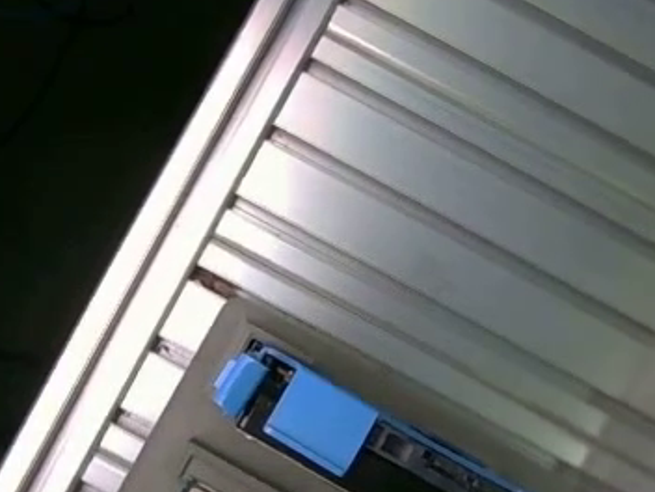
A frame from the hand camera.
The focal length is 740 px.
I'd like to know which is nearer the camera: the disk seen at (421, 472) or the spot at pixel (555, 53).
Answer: the disk seen at (421, 472)
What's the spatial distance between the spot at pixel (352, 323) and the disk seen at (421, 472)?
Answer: 15.9 cm
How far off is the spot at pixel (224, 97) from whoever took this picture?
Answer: 36.8 cm
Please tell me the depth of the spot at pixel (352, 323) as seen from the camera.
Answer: 36.5 cm
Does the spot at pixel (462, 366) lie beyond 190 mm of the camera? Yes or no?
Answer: yes
